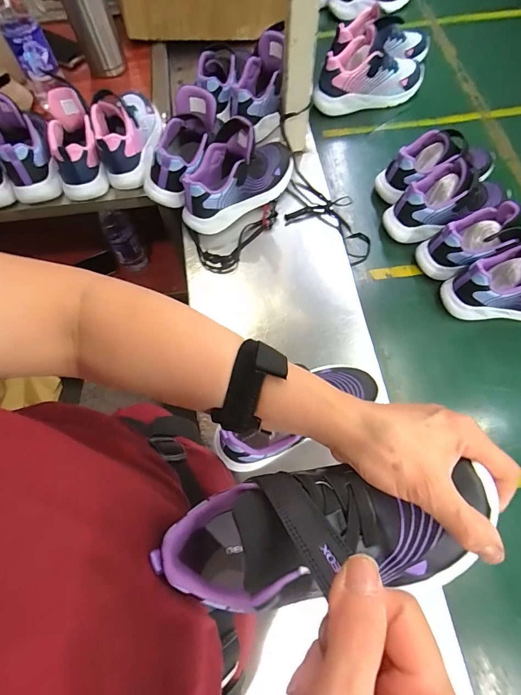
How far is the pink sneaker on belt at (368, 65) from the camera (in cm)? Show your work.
Edges: (320, 71), (424, 70)
Real size ≈ 21.8 cm
Size in the image = √((424 - 320)² + (71 - 70)²) = 104 px
Focal length ≈ 360 px
Depth = focal length · real size / size in the image = 360 · 21.8 / 104 = 75.5 cm
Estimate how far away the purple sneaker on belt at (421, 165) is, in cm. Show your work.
Edges: (374, 188), (493, 157)
Real size ≈ 22.2 cm
Size in the image = √((493 - 374)² + (188 - 157)²) = 123 px
Depth = focal length · real size / size in the image = 360 · 22.2 / 123 = 65.0 cm
